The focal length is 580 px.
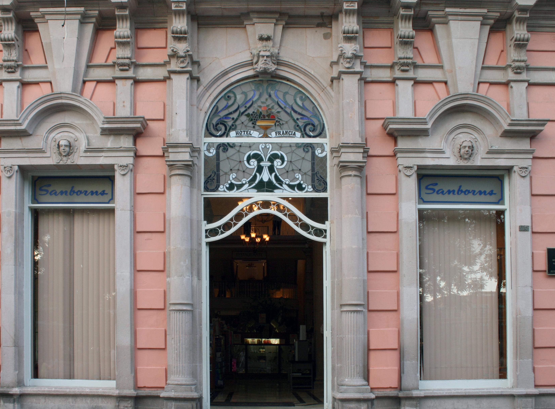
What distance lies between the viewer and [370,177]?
8.78 metres

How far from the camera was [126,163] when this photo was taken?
8607 mm

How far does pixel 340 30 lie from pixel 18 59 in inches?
198

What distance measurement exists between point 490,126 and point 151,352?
615 centimetres

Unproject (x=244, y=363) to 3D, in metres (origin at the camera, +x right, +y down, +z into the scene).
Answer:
(-0.74, 3.56, 12.92)

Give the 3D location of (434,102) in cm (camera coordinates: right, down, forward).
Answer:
(243, -157, 898)

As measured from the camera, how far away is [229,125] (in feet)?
30.0

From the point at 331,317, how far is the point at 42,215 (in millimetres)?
4795

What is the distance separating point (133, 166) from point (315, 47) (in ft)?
11.1

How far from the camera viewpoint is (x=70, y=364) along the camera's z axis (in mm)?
8868

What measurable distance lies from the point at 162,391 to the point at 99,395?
37.4 inches

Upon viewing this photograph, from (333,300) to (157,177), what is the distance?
326 centimetres

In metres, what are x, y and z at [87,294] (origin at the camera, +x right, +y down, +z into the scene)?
(-2.98, 1.41, 8.94)

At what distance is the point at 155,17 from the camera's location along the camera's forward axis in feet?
29.5

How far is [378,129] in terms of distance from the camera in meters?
8.89

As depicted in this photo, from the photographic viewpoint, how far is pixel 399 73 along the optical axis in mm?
8939

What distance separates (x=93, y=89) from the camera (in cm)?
886

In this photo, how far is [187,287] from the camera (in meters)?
8.42
